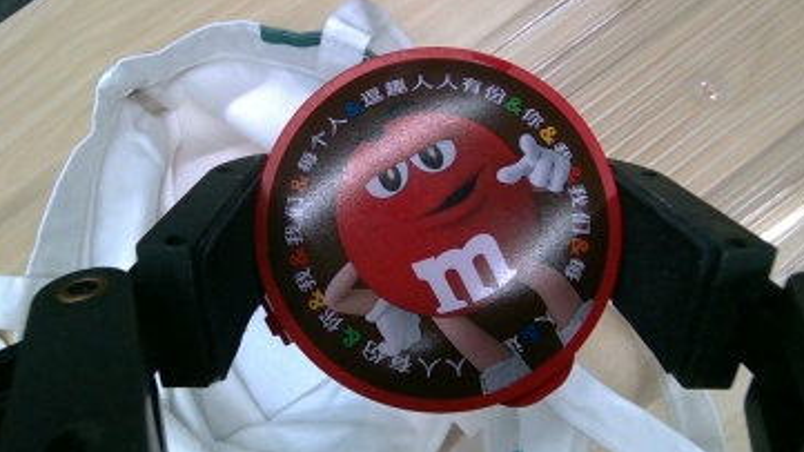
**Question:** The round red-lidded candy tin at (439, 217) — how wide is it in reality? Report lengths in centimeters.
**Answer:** 6.5 cm

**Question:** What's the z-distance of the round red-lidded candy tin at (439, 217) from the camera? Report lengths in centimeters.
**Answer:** 8.5 cm

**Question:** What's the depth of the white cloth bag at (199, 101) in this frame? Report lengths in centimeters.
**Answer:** 29.4 cm

